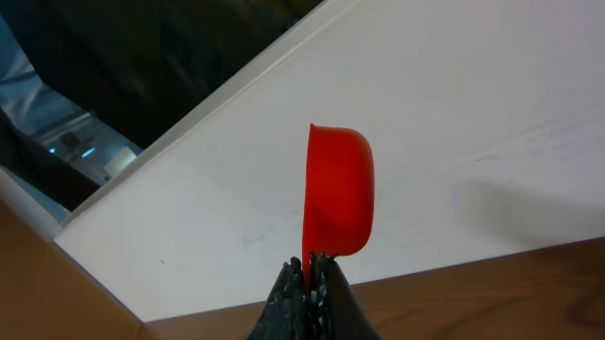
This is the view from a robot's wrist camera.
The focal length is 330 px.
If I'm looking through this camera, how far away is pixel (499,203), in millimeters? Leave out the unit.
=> 385
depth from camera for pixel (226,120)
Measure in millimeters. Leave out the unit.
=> 475
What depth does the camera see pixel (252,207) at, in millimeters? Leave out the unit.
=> 547
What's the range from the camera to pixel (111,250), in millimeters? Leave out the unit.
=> 826
